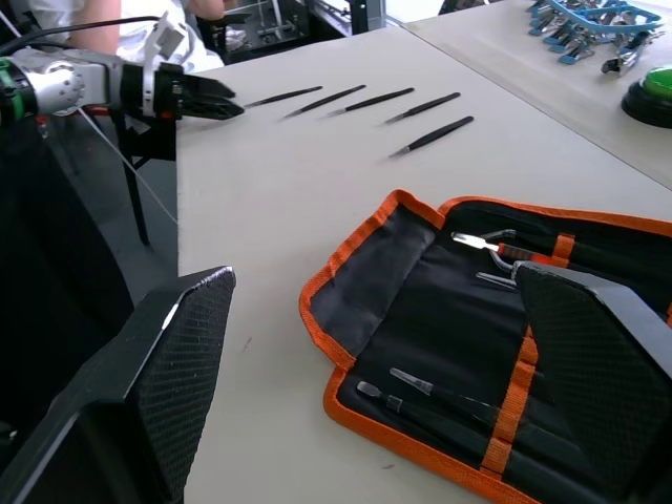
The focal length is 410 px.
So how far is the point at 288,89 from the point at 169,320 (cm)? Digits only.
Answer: 51.1
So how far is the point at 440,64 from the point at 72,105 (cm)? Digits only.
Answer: 43.2
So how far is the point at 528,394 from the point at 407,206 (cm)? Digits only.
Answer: 15.9
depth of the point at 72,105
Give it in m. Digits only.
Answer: 0.427
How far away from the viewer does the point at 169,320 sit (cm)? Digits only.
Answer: 6.7
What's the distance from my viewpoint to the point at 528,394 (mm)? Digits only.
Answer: 213
